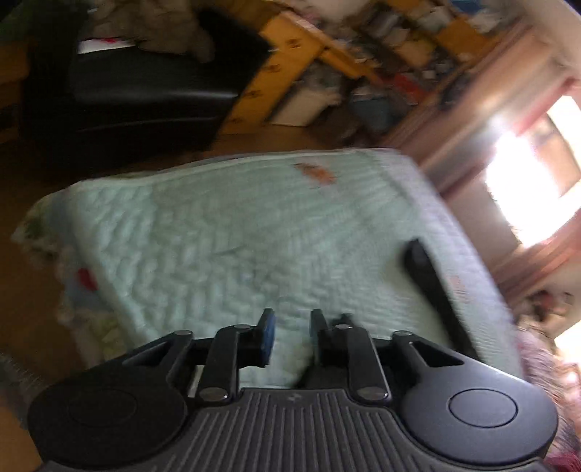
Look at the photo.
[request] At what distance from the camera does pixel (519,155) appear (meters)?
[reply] 1.753 m
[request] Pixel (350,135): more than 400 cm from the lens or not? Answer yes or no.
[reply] no
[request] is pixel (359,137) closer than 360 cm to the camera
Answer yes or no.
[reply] yes
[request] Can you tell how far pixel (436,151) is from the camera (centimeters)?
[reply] 201.6 cm
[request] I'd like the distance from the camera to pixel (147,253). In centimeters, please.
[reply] 21.7 cm
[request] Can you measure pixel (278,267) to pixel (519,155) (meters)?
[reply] 2.687 m
